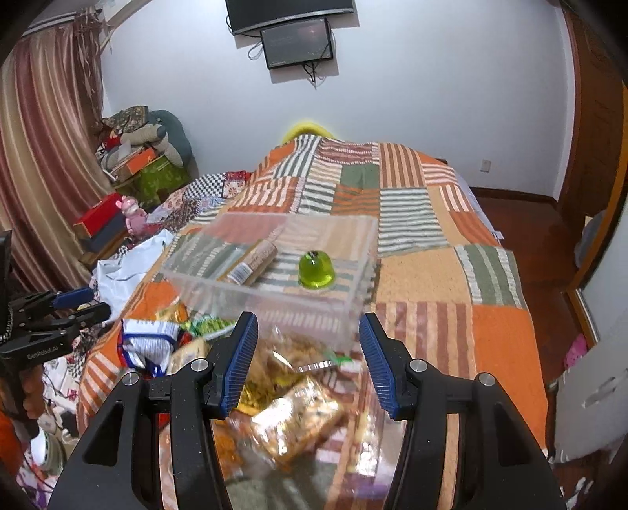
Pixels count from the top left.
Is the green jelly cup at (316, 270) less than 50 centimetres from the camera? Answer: yes
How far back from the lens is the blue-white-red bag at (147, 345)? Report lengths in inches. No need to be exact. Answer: 9
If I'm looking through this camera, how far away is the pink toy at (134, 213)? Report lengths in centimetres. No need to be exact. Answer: 91
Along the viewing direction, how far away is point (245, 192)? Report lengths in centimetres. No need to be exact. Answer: 66
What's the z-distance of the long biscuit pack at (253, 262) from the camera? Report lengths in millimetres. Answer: 330
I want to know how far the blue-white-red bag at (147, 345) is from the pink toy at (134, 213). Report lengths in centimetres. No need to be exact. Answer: 99
